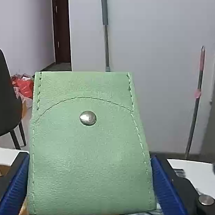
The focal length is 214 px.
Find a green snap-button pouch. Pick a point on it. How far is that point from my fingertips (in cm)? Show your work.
Where the fingertips would meet: pixel (91, 159), depth: about 12.9 cm
Green snap-button pouch: pixel (87, 143), depth: about 11.7 cm
Ahead = object depth - fingertip depth = 11.7 - 12.9 = -1.2 cm
Right of the fingertips: about -0.2 cm
Down from the fingertips: about -1.3 cm
Total distance = sqrt(ahead^2 + right^2 + down^2) = sqrt((-1.2)^2 + (-0.2)^2 + (-1.3)^2) = 1.8 cm
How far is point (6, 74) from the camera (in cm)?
109.1
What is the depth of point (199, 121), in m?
1.33
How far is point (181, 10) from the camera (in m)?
1.10
